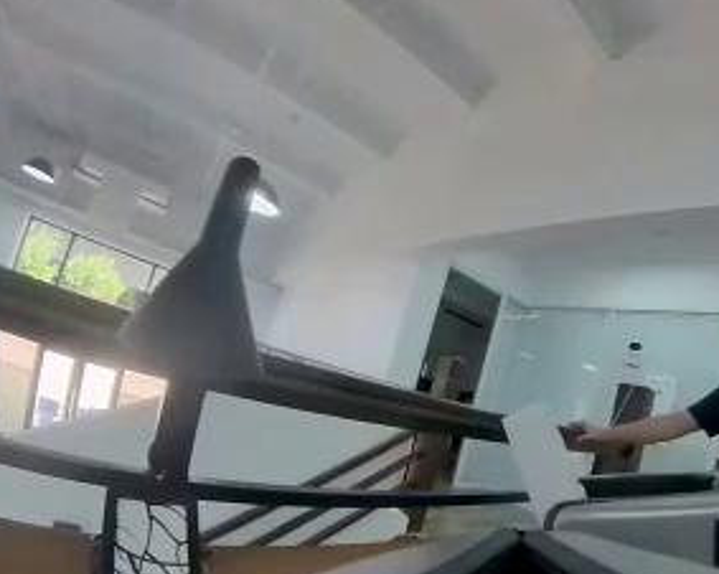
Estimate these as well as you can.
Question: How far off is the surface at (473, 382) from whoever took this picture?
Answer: 412.5 centimeters

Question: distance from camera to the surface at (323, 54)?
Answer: 347.1 centimeters

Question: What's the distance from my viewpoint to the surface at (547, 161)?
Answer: 227.7 centimeters

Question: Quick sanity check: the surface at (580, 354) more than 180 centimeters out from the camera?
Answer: yes

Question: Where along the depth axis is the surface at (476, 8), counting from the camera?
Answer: 255.3 centimeters

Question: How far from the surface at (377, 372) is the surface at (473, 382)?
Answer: 130.0 centimeters

